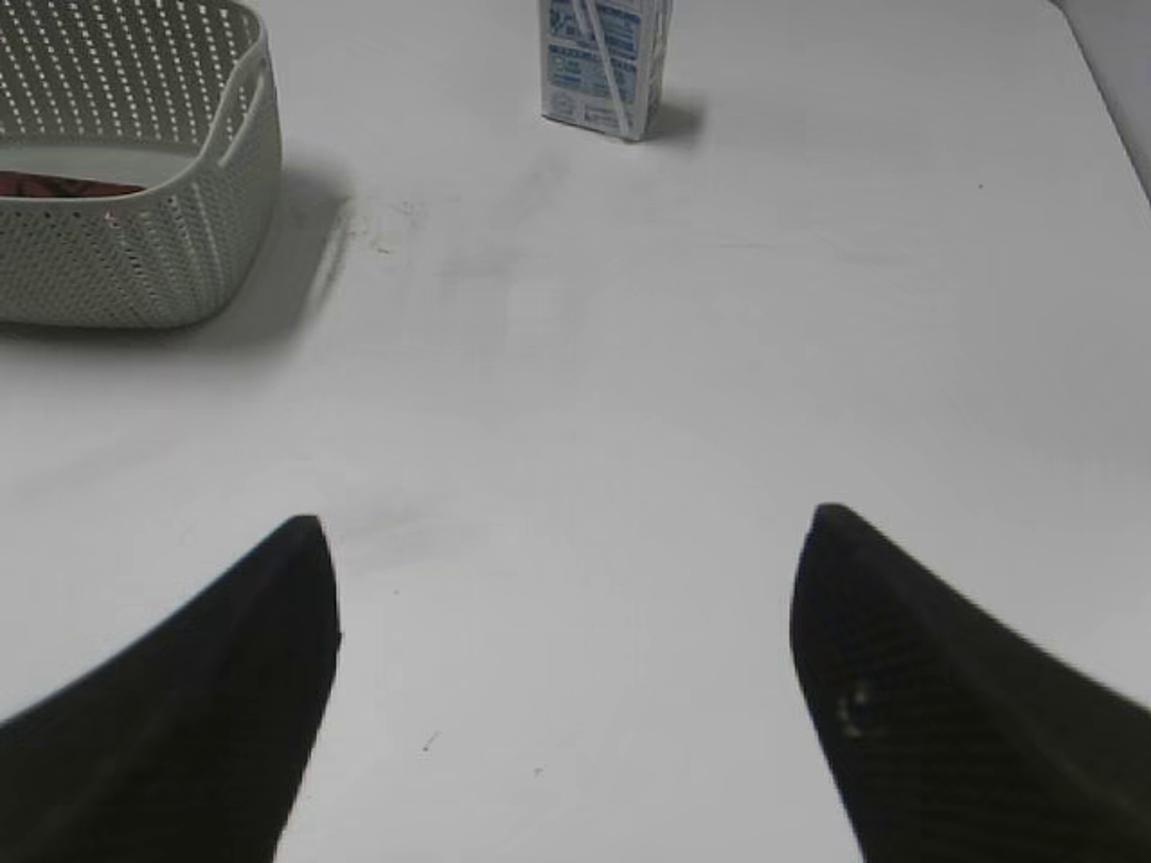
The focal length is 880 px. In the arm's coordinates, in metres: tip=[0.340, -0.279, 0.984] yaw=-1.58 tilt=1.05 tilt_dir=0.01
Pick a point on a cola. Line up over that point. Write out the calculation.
Cola: pixel (63, 184)
Where the gripper would land: (583, 849)
Offset right in the picture: about -0.230 m
Offset up in the picture: about 0.273 m
Picture right, in the arm's axes = (cos(yaw), sin(yaw)) = (cos(-1.58), sin(-1.58)) = (-0.009, -1.000)
Picture up, in the arm's axes = (-sin(yaw), cos(yaw)) = (1.000, -0.009)
Move = offset right * picture right + offset up * picture up = -0.230 * (-0.009, -1.000) + 0.273 * (1.000, -0.009) = (0.275, 0.228) m
Goal = tip + move = (0.340, -0.279) + (0.275, 0.228) = (0.615, -0.051) m
Distance to move = sqrt(0.275^2 + 0.228^2) = 0.357 m
Lined up to begin with (within 0.02 m)? 0.357 >= 0.02, so no
